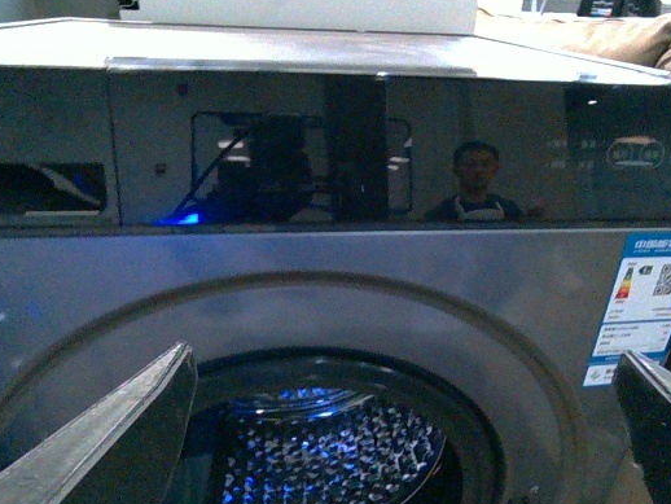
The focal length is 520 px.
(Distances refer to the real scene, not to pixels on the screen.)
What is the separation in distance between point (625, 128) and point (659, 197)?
0.05 meters

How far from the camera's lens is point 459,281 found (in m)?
0.32

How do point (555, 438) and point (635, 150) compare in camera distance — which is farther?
point (555, 438)

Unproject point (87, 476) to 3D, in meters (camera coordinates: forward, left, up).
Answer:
(0.067, 0.032, -0.029)

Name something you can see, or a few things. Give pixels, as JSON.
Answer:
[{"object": "black control panel", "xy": [328, 145]}]

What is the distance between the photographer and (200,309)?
0.31 m

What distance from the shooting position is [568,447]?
414 mm

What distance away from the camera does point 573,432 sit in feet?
1.33

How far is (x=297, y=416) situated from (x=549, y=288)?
23.27 inches

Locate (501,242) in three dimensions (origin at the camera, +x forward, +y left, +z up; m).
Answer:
(0.313, -0.102, 0.005)

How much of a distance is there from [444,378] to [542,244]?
0.390 feet

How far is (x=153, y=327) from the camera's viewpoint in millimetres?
315

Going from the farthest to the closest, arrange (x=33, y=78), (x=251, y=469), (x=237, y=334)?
(x=251, y=469), (x=237, y=334), (x=33, y=78)

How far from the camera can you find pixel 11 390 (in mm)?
320

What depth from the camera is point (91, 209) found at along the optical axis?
0.28 meters

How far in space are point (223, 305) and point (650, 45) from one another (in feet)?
2.36

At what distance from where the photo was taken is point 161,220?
0.935 ft

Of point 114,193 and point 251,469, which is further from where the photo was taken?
point 251,469
